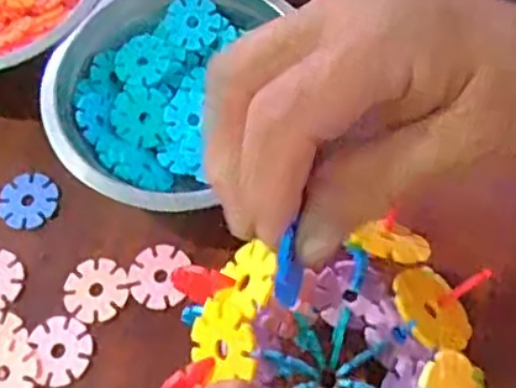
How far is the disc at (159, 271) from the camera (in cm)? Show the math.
Opposite edges: (159, 244), (159, 310)
Physical size: about 3.3 cm
Size in the image = 310 - 244 = 66 px
Focal length: about 720 px
Depth = focal length * physical size / size in the image = 720 * 3.3 / 66 = 36.0 cm
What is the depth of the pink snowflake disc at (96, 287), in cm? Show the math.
Opposite edges: (63, 291), (129, 291)
Physical size: about 3.3 cm
Size in the image = 129 - 63 = 66 px
Depth = focal length * physical size / size in the image = 720 * 3.3 / 66 = 36.0 cm
